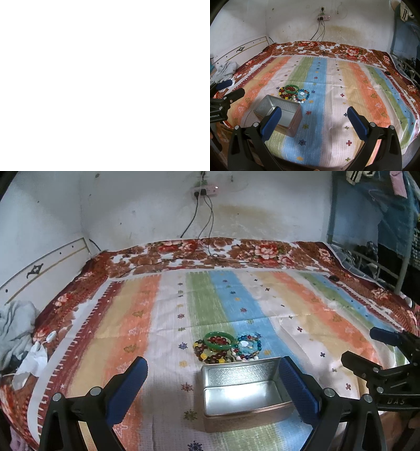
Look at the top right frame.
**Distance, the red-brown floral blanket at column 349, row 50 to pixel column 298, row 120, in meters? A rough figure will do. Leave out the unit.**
0.96

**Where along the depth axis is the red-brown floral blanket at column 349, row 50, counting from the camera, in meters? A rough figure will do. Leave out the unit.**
0.87

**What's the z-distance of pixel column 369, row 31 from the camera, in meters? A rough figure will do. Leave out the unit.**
0.78

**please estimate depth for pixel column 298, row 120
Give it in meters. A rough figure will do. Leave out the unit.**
0.23

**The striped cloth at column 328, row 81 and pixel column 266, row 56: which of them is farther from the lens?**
pixel column 266, row 56

